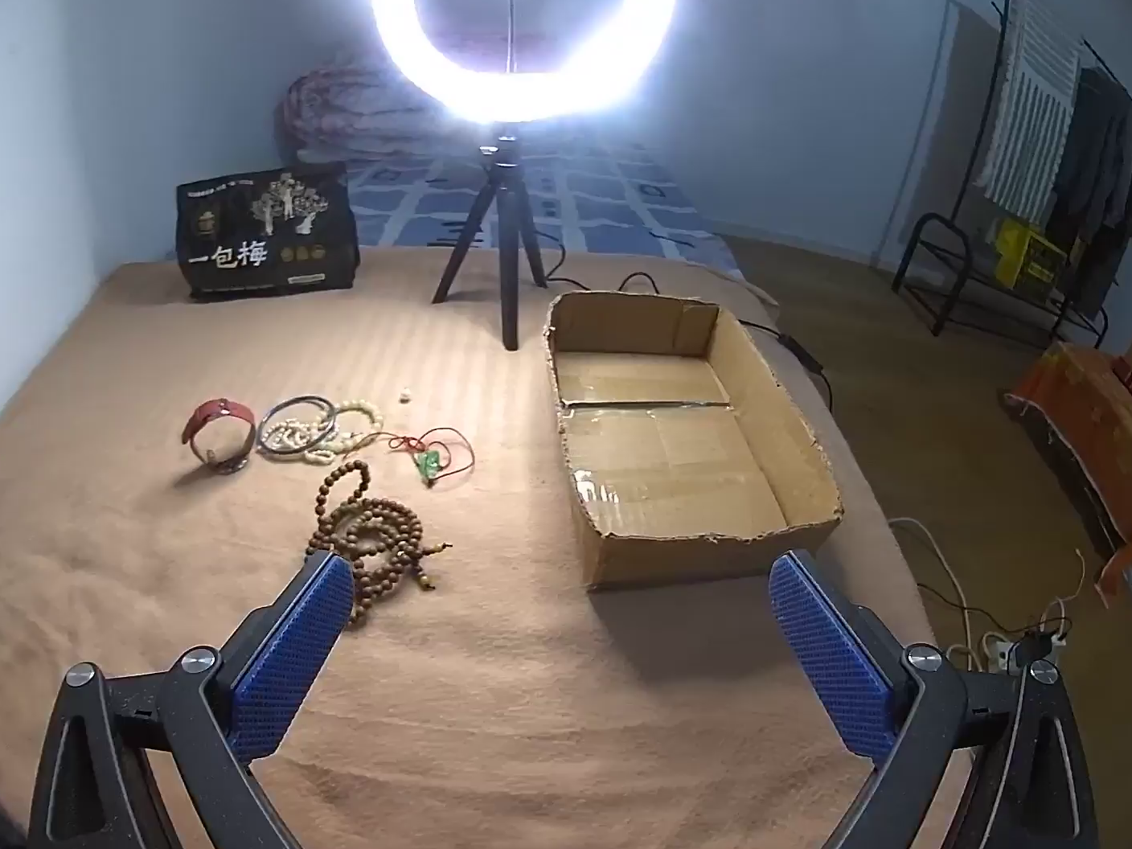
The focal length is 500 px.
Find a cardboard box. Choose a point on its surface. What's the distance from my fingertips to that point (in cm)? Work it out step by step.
Where the fingertips would meet: pixel (566, 546), depth: about 12.9 cm
Cardboard box: pixel (699, 472), depth: about 36.3 cm
Forward = object depth - fingertip depth = 36.3 - 12.9 = 23.4 cm
Right of the fingertips: about 10.2 cm
Down from the fingertips: about 1.1 cm
Straight-line distance = sqrt(forward^2 + right^2 + down^2) = sqrt(23.4^2 + 10.2^2 + 1.1^2) = 25.6 cm
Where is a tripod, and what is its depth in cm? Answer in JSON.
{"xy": [506, 189], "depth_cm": 43.0}
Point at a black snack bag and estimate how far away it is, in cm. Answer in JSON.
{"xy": [274, 232], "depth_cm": 47.7}
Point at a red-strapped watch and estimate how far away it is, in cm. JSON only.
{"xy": [220, 407], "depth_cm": 30.0}
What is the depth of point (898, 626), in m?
0.275
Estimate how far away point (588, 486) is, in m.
0.344
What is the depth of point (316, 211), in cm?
48.0
